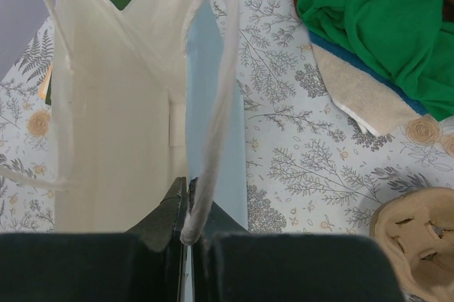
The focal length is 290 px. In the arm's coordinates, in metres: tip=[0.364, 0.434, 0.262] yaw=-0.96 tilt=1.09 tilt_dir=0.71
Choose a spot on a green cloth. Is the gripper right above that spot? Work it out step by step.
Green cloth: pixel (382, 21)
Where the gripper would land: (225, 197)
Gap right in the image ~ 0.181 m
Gap up in the image ~ 0.184 m
Image right, in the arm's axes = (cos(yaw), sin(yaw)) = (cos(-0.96), sin(-0.96)) = (0.574, -0.819)
Image up, in the arm's axes = (-sin(yaw), cos(yaw)) = (0.819, 0.574)
Move = gap right * image right + gap up * image up = 0.181 * (0.574, -0.819) + 0.184 * (0.819, 0.574) = (0.255, -0.043) m
New position = tip + move = (0.364, 0.434) + (0.255, -0.043) = (0.619, 0.391) m
Length of the move = sqrt(0.255**2 + (-0.043)**2) = 0.259 m
Lined up (within 0.02 m)? 0.259 >= 0.02, so no
